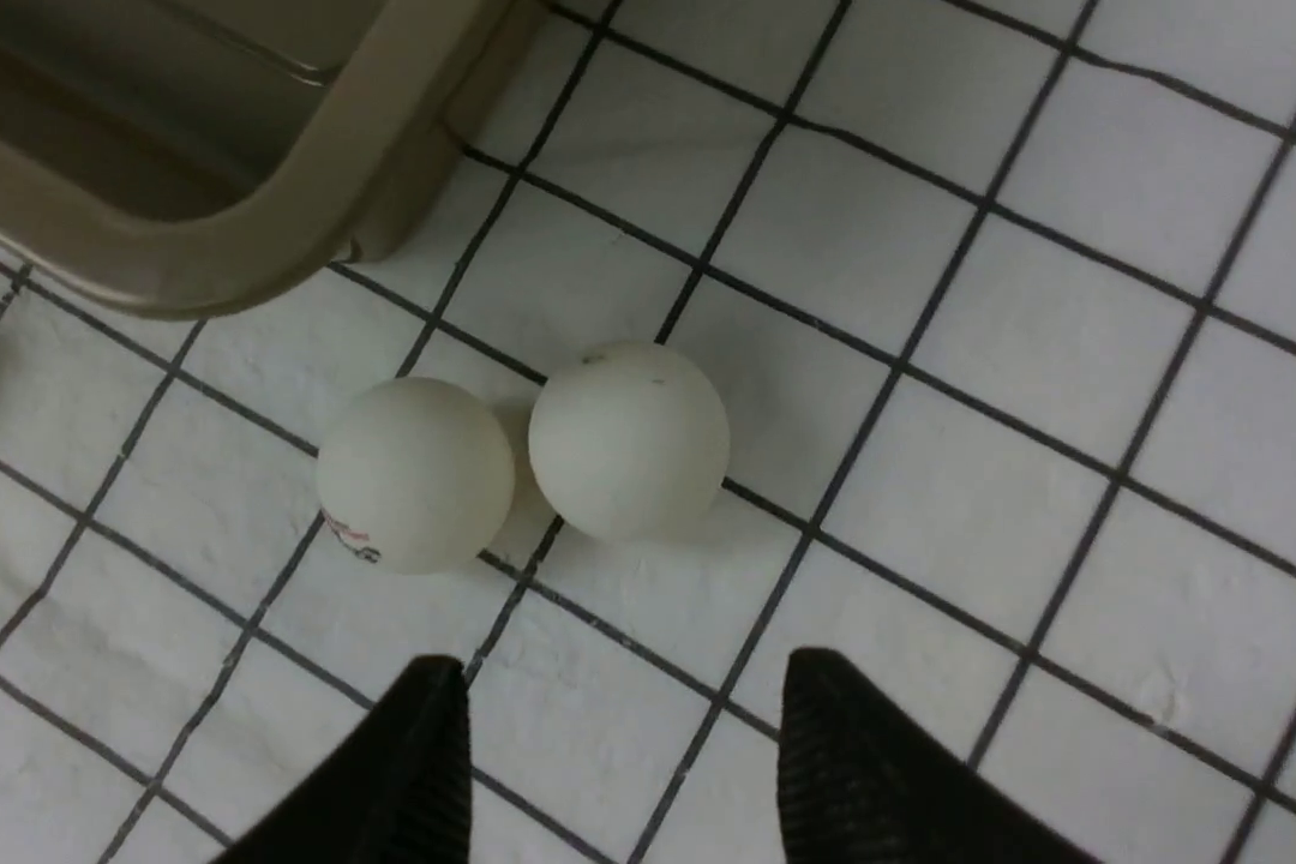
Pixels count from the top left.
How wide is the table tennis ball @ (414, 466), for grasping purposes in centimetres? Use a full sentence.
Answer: Side to side, the width of the table tennis ball @ (414, 466) is about 3.8 cm.
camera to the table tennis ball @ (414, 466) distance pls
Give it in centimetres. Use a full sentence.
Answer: The camera sees the table tennis ball @ (414, 466) at a depth of 20.6 cm.
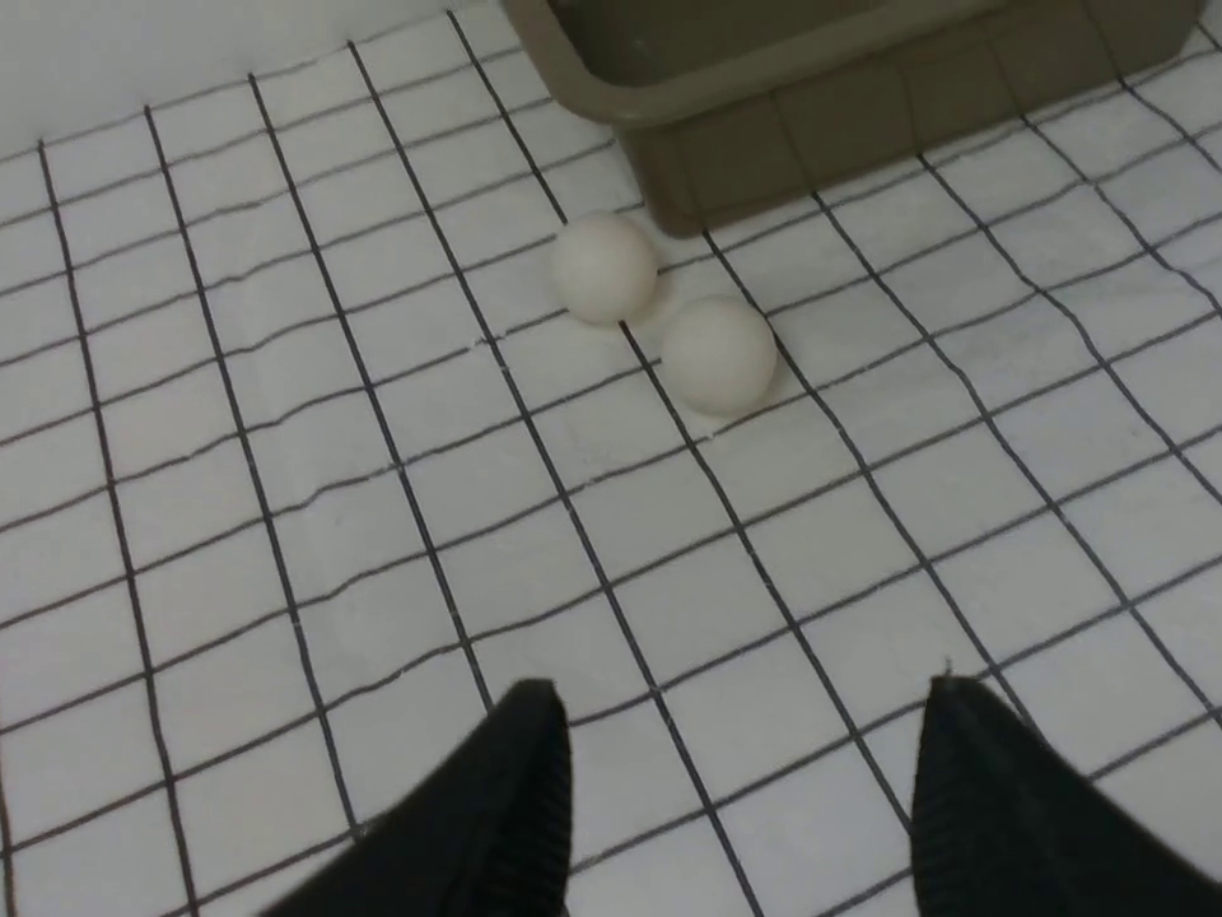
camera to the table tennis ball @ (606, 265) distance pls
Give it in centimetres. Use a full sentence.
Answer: The camera sees the table tennis ball @ (606, 265) at a depth of 41.7 cm.
